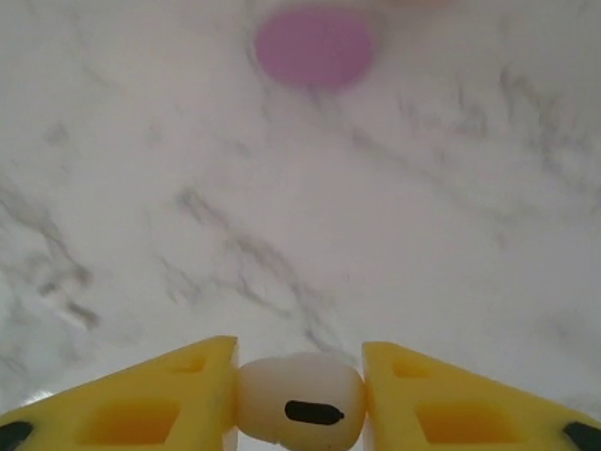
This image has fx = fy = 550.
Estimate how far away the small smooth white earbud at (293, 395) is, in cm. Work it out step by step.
True size ~ 1.9 cm
Edge pixels: (259, 359), (345, 450)
Apparent size = sqrt((345 - 259)**2 + (450 - 359)**2) = 125 px
Distance from the camera = focal length * true size / apparent size = 550 * 1.9 / 125 = 8.4 cm
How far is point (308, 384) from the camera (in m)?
0.084
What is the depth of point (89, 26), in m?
0.316
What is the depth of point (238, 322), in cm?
28.5
